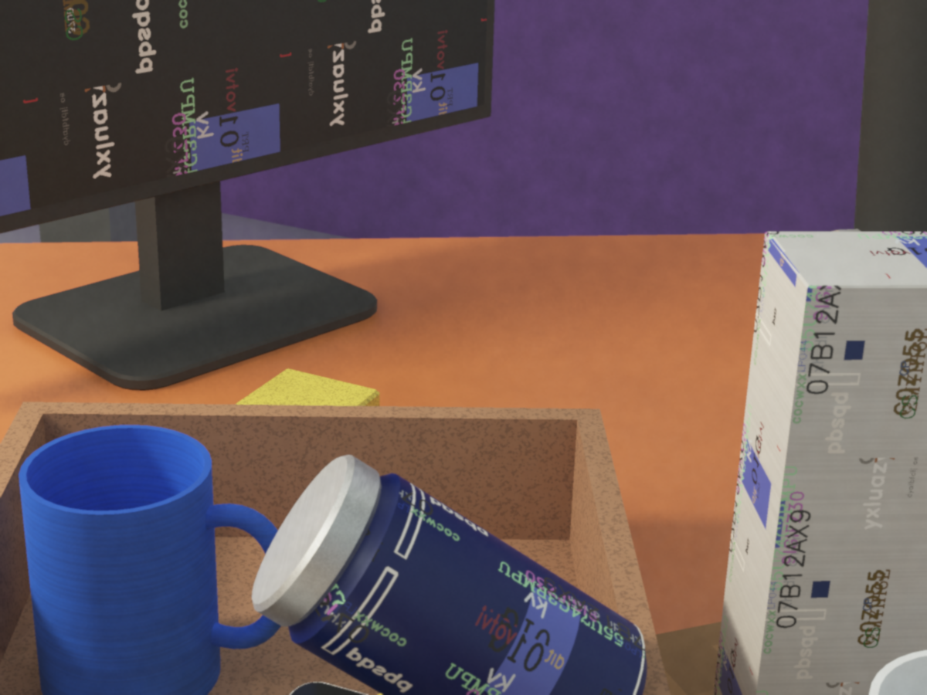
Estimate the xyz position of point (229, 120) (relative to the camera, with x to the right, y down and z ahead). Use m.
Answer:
(-0.162, -0.157, 1.056)

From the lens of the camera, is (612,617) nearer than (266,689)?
Yes

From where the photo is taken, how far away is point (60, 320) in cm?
105.8

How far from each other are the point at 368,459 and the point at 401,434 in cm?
2.3

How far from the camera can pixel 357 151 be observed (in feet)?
11.57

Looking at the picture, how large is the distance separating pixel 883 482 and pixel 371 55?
644 millimetres

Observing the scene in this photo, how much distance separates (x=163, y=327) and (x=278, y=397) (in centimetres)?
18.7

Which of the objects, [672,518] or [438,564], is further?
[672,518]

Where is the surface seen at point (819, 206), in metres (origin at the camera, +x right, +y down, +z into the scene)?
(0.718, -0.285, 3.084)

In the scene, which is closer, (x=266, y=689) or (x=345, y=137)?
(x=266, y=689)

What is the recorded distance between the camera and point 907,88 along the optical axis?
2.411 ft

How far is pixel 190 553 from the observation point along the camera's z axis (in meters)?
0.65

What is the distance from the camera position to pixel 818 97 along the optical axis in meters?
3.01

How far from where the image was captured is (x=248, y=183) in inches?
145.52

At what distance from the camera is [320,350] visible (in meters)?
1.05

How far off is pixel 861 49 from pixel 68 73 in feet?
7.42

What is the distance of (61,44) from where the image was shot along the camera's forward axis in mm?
946
